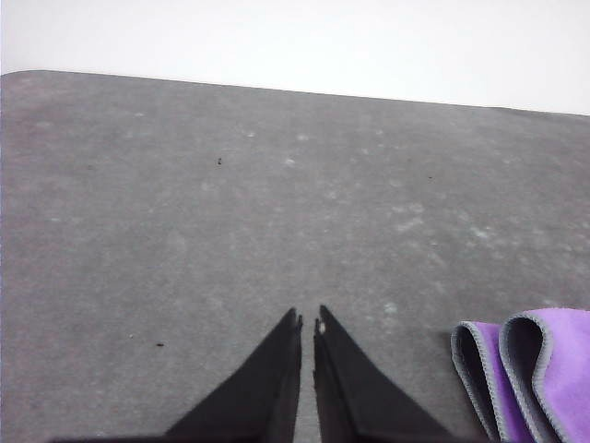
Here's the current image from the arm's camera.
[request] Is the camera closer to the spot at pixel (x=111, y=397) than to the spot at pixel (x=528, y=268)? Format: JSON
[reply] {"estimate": true}
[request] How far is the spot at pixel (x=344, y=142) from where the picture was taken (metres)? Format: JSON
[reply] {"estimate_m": 0.547}
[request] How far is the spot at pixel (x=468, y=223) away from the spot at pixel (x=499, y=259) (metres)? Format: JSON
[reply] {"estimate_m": 0.055}
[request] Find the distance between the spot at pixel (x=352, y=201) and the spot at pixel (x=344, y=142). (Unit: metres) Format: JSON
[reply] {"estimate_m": 0.152}
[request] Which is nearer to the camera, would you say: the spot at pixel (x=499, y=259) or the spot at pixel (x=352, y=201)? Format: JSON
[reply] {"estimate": "spot at pixel (x=499, y=259)"}
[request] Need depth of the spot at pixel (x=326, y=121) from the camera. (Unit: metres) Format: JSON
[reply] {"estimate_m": 0.609}
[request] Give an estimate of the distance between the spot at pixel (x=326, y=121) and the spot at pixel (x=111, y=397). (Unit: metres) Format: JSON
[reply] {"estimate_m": 0.474}
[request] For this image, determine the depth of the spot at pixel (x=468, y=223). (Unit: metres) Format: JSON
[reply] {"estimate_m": 0.407}
